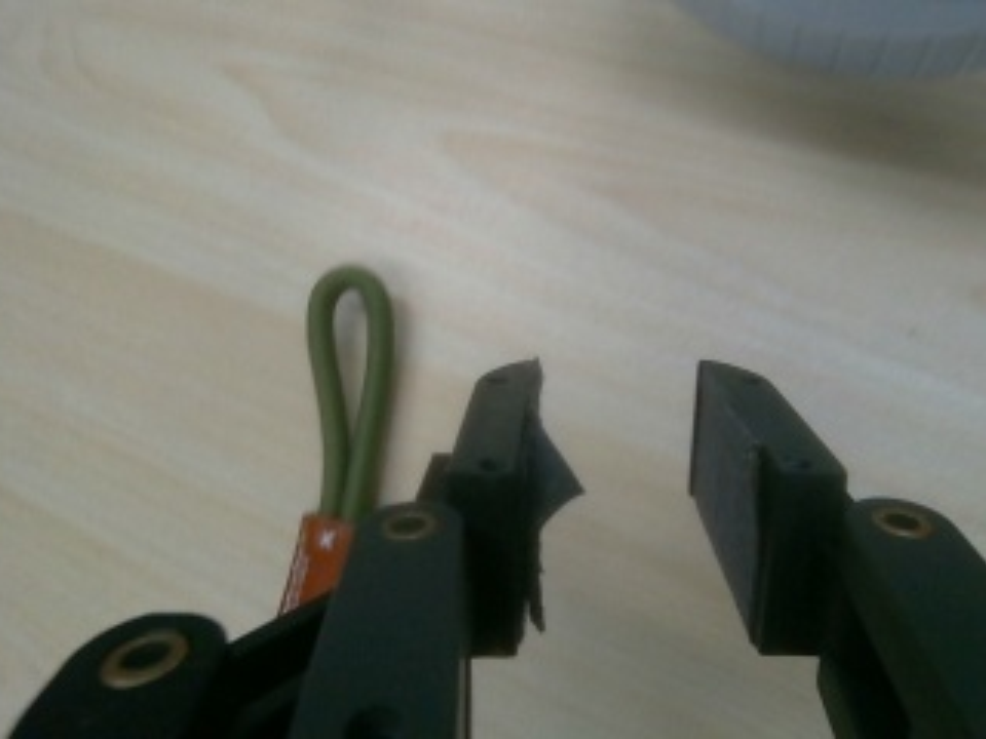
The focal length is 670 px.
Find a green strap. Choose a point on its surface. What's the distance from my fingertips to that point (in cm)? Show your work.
Where the fingertips would meet: at (609, 408), depth ≈ 11.2 cm
Green strap: at (352, 457), depth ≈ 18.0 cm
Ahead = object depth - fingertip depth = 18.0 - 11.2 = 6.8 cm
Right of the fingertips ≈ -6.4 cm
Down from the fingertips ≈ 1.7 cm
Total distance = sqrt(ahead^2 + right^2 + down^2) = sqrt(6.8^2 + (-6.4)^2 + 1.7^2) = 9.5 cm
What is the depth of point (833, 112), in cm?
17.9
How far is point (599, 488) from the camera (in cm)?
17.2
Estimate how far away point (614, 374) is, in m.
0.177
